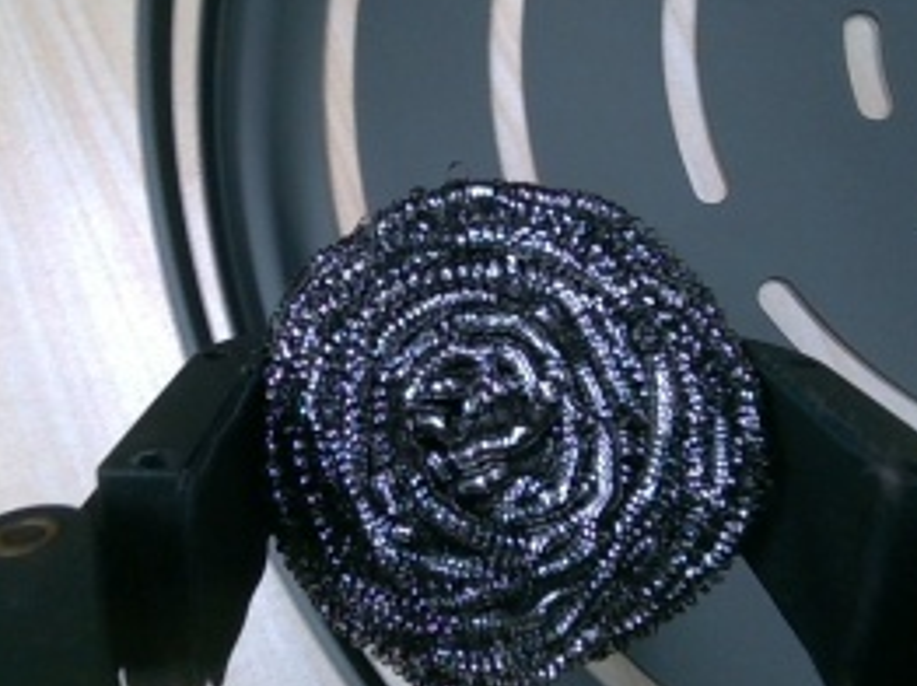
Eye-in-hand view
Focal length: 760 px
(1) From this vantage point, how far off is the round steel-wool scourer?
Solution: 69 mm
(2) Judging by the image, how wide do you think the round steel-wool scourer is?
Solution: 49 mm
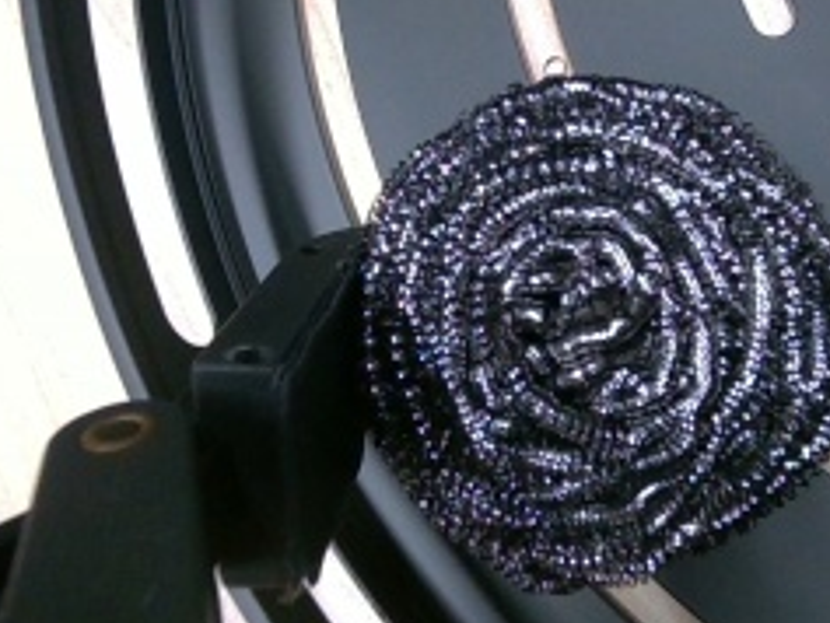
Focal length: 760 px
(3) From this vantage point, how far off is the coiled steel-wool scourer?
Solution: 69 mm
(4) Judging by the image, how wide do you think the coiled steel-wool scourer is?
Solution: 48 mm
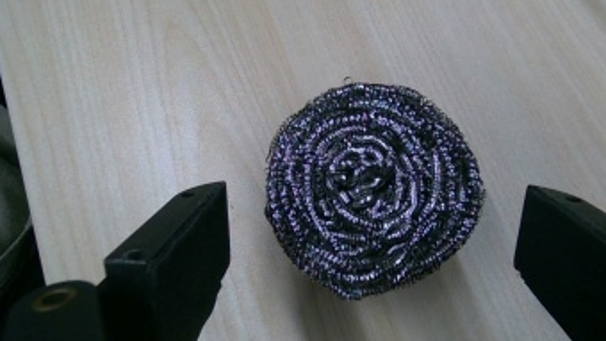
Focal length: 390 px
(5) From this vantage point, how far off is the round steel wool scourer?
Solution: 96 mm
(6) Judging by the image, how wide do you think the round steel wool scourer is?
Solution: 56 mm
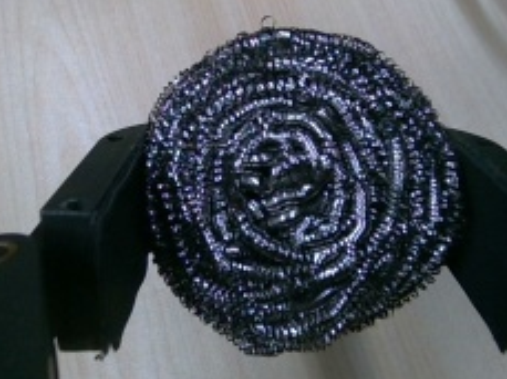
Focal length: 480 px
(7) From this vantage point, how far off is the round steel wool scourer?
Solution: 70 mm
